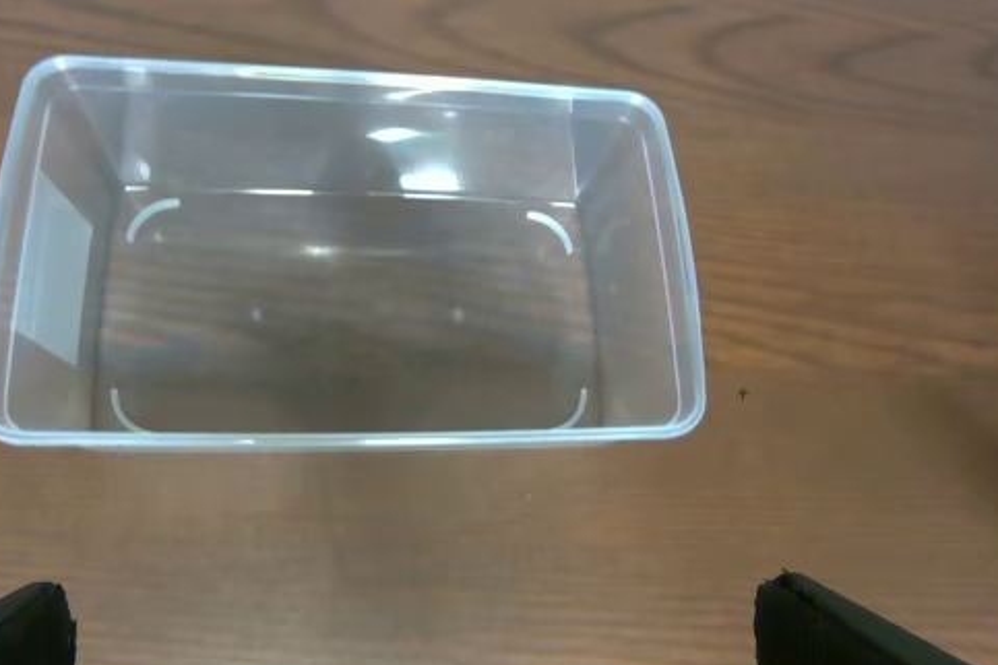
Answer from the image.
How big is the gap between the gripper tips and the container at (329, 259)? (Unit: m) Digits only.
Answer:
0.339
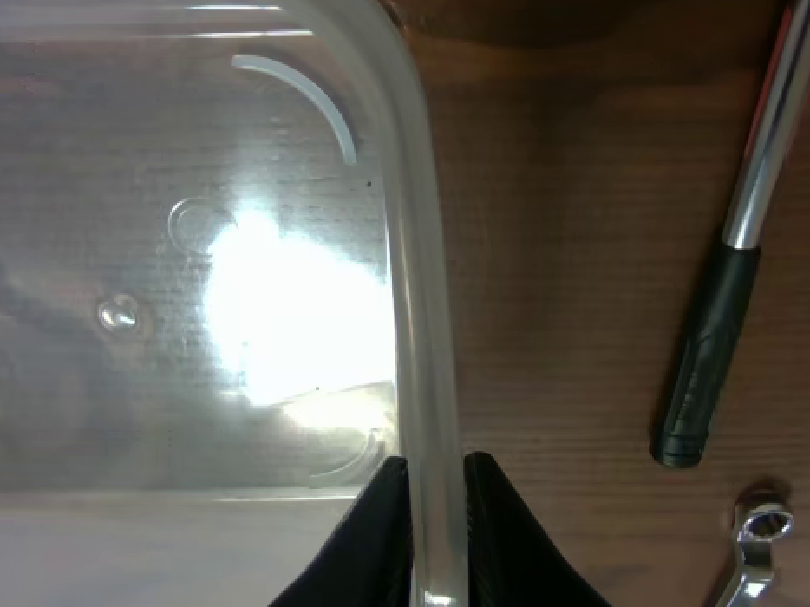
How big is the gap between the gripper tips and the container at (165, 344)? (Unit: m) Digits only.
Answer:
0.118
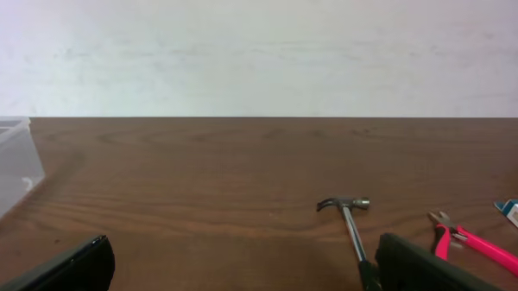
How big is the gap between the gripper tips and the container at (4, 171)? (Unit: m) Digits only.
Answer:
0.393
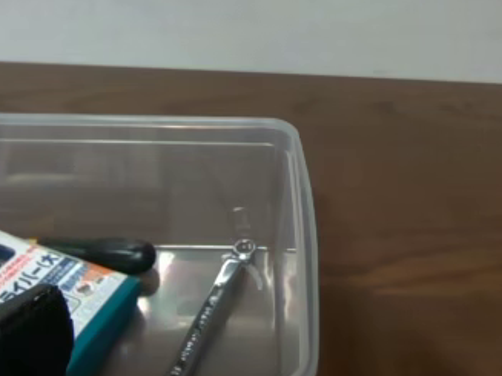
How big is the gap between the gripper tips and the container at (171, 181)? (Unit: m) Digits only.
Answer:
0.236
